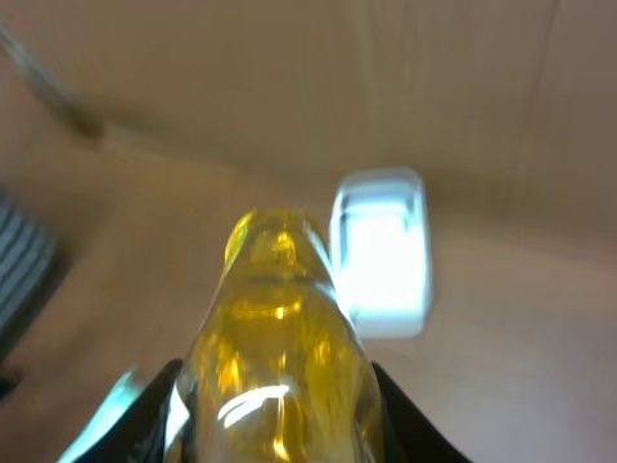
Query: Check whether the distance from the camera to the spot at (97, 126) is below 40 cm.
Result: No
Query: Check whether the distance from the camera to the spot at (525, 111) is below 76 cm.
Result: Yes
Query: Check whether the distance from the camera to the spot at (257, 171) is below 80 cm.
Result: Yes
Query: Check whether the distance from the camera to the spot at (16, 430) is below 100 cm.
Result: Yes
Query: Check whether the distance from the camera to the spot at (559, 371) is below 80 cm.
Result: Yes
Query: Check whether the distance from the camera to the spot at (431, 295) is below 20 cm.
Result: No
